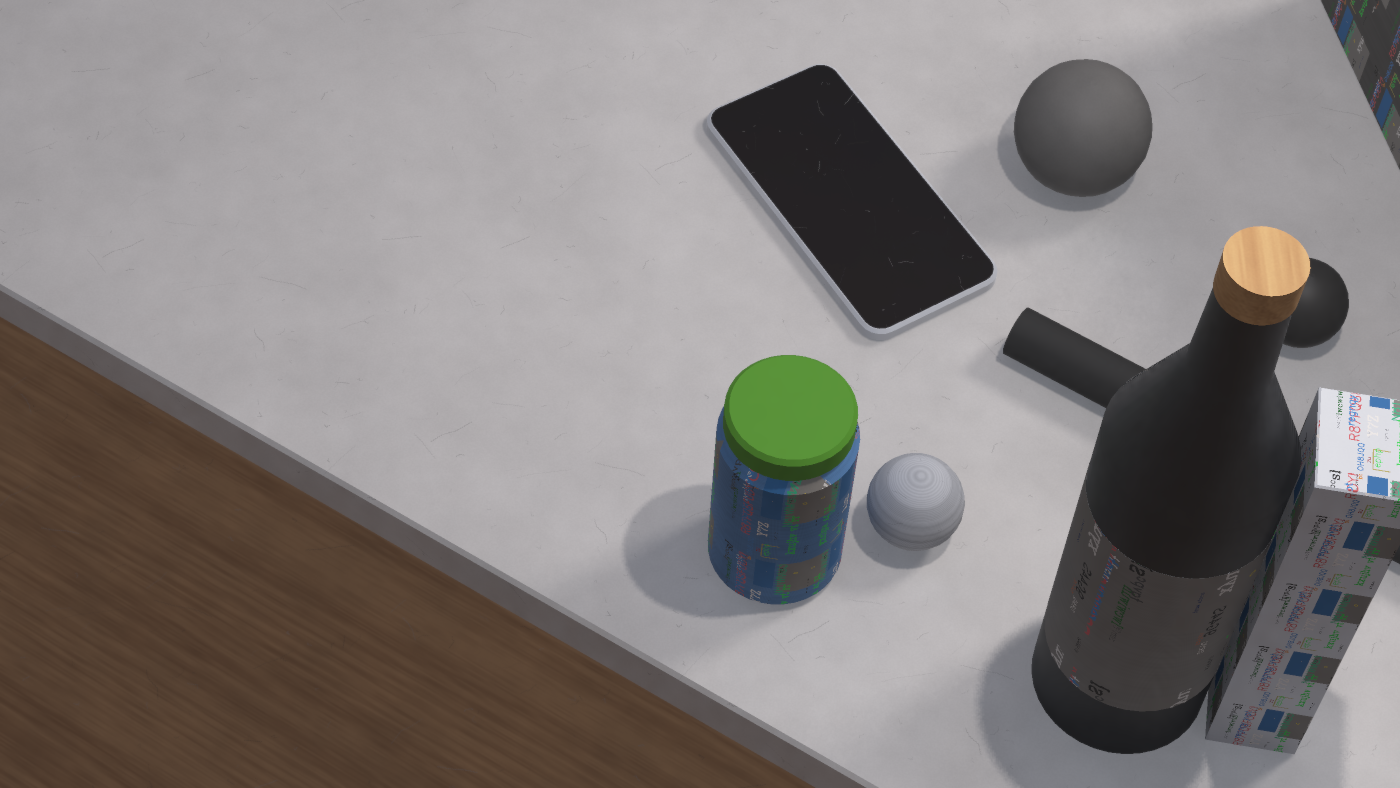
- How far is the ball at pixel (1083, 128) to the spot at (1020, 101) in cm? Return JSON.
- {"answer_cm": 4}
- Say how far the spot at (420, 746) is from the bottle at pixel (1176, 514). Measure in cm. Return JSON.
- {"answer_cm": 102}
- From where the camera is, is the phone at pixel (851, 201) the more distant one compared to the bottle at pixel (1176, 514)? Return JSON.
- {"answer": true}
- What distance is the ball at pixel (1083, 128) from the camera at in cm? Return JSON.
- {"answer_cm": 125}
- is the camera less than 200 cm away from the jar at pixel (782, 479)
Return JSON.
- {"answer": true}
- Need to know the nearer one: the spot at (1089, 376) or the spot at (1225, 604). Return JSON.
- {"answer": "spot at (1225, 604)"}
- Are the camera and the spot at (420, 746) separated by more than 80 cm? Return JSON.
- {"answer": true}
